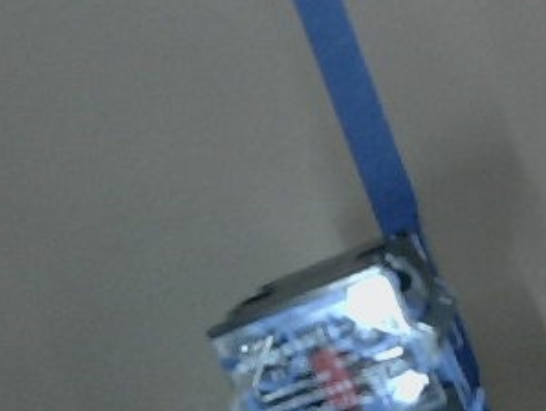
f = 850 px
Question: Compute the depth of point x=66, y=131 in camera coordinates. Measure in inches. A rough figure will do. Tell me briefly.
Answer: 8 inches.

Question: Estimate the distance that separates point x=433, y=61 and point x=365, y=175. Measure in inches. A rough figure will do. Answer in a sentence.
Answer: My estimate is 1 inch.

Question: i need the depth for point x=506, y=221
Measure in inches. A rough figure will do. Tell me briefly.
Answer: Around 7 inches.

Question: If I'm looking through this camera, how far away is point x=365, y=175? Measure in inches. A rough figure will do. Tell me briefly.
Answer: Around 7 inches.

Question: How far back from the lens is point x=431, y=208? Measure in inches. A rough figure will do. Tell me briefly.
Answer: 7 inches.

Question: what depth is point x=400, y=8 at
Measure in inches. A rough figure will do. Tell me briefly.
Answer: About 7 inches.

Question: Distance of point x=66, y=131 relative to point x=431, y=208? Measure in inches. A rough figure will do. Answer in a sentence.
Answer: The distance is about 3 inches.

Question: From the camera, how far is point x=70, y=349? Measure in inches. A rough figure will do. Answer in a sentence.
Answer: That's 8 inches.

